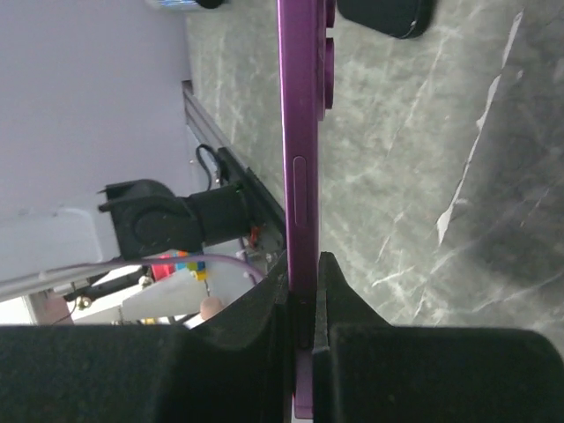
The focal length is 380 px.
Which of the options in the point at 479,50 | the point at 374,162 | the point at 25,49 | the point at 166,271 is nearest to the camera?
the point at 479,50

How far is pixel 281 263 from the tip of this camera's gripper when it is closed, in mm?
25

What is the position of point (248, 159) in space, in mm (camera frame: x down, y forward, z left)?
(-60, 447, 38)

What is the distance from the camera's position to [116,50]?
0.578 meters

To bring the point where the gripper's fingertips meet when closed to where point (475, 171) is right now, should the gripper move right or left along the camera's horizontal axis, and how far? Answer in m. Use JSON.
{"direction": "right", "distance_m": 0.075}

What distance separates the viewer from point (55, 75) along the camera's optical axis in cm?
56.6

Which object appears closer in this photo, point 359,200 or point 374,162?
point 374,162

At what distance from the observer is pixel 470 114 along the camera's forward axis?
15.7cm

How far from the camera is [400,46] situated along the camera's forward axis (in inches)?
7.28

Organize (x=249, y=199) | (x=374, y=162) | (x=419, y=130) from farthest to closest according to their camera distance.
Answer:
1. (x=249, y=199)
2. (x=374, y=162)
3. (x=419, y=130)

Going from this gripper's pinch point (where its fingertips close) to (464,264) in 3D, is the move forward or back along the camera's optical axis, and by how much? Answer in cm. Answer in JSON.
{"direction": "forward", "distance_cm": 3.1}

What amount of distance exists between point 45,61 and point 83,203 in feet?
0.964

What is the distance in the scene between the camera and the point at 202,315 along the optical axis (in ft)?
2.554

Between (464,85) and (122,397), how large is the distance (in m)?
0.169

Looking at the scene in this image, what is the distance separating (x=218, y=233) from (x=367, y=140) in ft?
0.785

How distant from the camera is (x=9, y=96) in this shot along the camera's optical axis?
1.834 ft

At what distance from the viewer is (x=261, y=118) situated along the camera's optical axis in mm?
377

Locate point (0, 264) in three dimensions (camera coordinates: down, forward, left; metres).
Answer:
(0.046, 0.355, 0.240)

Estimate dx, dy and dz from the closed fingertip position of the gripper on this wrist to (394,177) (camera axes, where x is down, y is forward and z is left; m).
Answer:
(-0.037, 0.064, -0.054)

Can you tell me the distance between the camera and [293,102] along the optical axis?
0.257 feet

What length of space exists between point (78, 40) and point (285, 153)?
0.588 metres

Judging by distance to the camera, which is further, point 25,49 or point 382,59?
point 25,49

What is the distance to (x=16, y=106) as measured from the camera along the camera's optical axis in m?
0.568

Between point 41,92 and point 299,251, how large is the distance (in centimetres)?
61.0

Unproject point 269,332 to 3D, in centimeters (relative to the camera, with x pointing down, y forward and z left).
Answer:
(2.3, 7.2, 0.2)

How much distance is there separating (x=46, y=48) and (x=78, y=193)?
0.230 m

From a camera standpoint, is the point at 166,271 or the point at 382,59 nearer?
the point at 382,59
